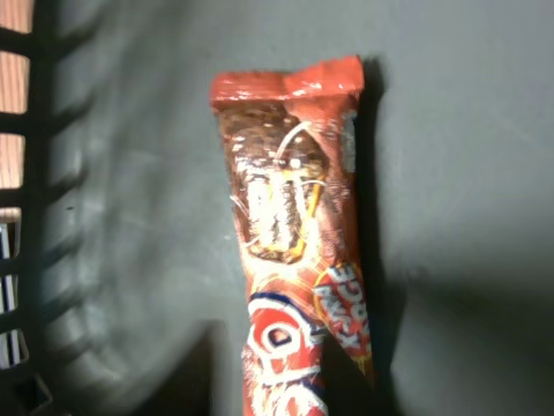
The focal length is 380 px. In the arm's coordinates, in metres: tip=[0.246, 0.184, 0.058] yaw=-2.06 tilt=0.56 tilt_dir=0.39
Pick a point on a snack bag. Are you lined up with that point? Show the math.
Snack bag: at (285, 113)
Where the gripper would land: (286, 316)
Offset right in the picture ≈ -0.006 m
Offset up in the picture ≈ 0.060 m
Picture right, in the arm's axes = (cos(yaw), sin(yaw)) = (cos(-2.06), sin(-2.06)) = (-0.470, -0.883)
Picture up, in the arm's axes = (-sin(yaw), cos(yaw)) = (0.883, -0.470)
Move = offset right * picture right + offset up * picture up = -0.006 * (-0.470, -0.883) + 0.060 * (0.883, -0.470) = (0.056, -0.023) m
New position = tip + move = (0.246, 0.184) + (0.056, -0.023) = (0.302, 0.161) m
Length of the move = sqrt(0.056^2 + (-0.023)^2) = 0.061 m
Lined up (within 0.02 m)? 0.061 >= 0.02, so no
